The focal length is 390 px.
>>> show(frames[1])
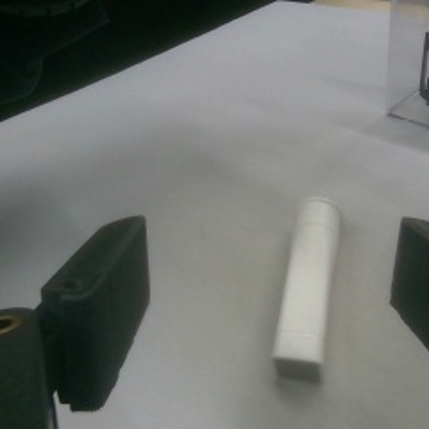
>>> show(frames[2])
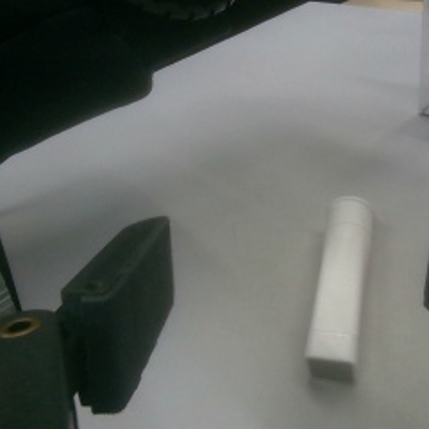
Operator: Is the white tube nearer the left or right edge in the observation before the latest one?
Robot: right
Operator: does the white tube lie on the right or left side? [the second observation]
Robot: right
